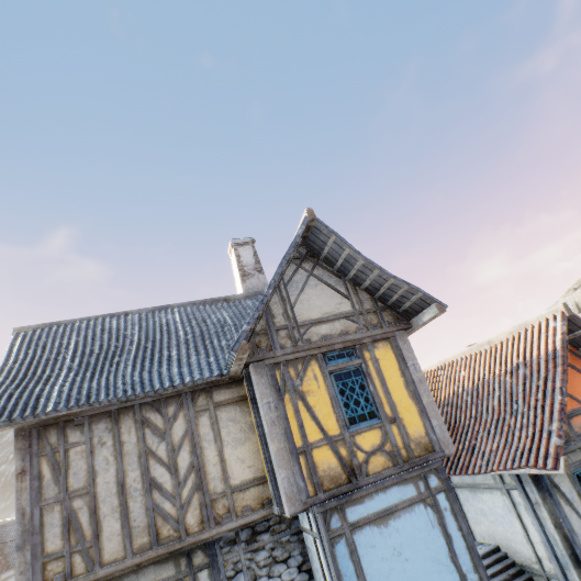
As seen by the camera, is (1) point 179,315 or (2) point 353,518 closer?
(2) point 353,518

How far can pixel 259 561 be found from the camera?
23.3 feet

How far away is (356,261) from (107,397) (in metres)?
6.19

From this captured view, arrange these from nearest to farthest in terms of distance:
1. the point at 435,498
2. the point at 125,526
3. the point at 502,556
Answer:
the point at 125,526 → the point at 435,498 → the point at 502,556

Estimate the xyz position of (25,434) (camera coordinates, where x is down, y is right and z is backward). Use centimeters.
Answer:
(285, -519, -676)

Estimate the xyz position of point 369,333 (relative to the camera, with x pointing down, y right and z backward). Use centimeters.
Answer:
(107, 192, -849)

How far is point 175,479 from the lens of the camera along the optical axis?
692 cm

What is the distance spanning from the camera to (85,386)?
289 inches

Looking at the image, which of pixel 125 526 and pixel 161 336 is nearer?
pixel 125 526

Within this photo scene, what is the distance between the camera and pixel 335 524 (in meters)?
6.39

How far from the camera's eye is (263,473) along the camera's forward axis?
7.37m

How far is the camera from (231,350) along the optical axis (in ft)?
21.2

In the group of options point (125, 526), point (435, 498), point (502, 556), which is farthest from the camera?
point (502, 556)

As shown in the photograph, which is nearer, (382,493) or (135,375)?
(382,493)

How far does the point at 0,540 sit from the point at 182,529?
32.6 meters

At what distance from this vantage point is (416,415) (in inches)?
310

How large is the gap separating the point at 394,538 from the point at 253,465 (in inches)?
123

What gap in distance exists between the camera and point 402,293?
8.53m

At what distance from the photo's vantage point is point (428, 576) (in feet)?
20.8

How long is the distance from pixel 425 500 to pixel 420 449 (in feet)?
3.22

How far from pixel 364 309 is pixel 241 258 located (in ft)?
17.6

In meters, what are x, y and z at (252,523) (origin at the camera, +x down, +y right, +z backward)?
(4.79, -0.79, -6.94)

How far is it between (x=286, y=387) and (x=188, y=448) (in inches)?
95.7
